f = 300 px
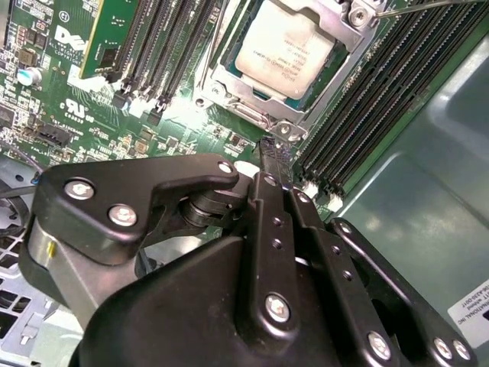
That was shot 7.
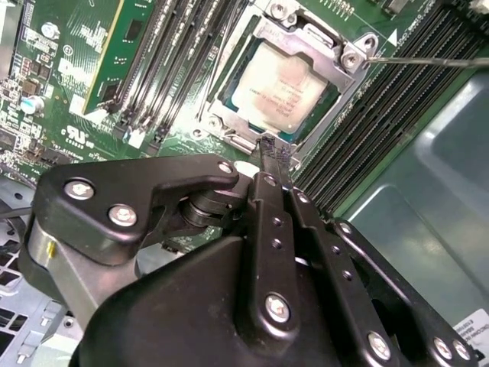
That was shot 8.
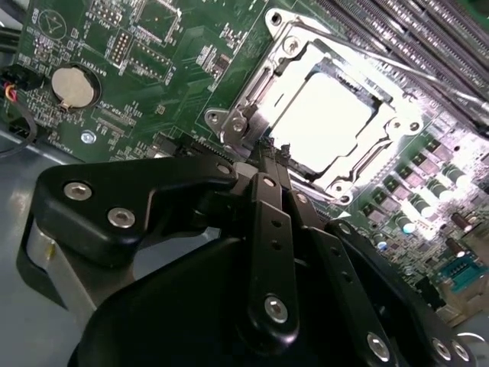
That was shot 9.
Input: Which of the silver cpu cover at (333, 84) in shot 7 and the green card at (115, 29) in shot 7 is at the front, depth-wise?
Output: the green card
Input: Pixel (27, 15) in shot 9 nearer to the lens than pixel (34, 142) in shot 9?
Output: yes
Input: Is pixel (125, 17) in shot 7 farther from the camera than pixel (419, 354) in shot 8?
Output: yes
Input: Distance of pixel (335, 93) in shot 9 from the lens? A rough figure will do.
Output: 6 inches
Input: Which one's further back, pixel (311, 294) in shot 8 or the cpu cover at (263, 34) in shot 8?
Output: the cpu cover at (263, 34) in shot 8
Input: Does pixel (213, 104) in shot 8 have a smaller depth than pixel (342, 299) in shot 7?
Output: no
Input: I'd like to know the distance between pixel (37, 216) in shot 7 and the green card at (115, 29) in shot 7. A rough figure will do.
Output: 4 inches
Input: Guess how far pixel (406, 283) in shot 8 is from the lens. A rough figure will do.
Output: 4 inches
